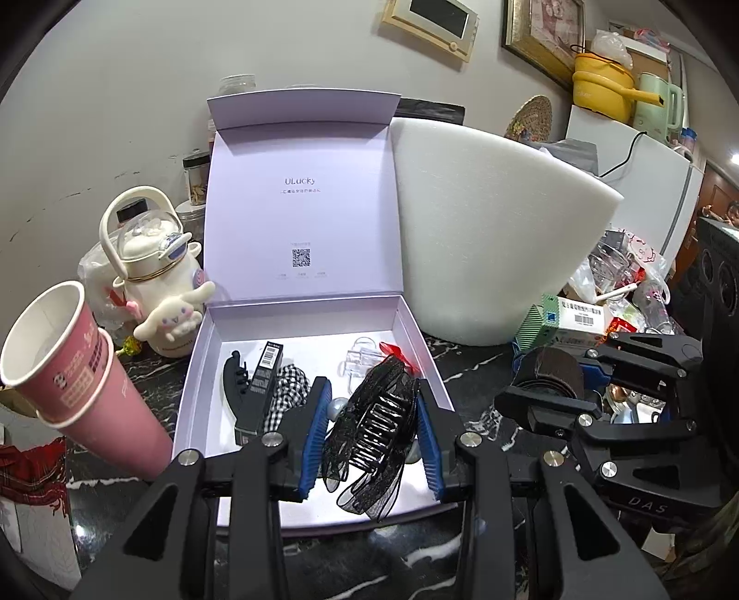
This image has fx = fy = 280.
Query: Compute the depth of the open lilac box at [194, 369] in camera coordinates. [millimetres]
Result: The camera is 226mm from the open lilac box at [194, 369].
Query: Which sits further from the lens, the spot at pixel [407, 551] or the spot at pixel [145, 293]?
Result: Farther: the spot at pixel [145, 293]
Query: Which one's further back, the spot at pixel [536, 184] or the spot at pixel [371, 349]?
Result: The spot at pixel [371, 349] is the more distant one.
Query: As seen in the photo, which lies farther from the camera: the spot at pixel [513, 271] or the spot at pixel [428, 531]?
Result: The spot at pixel [513, 271] is the more distant one.
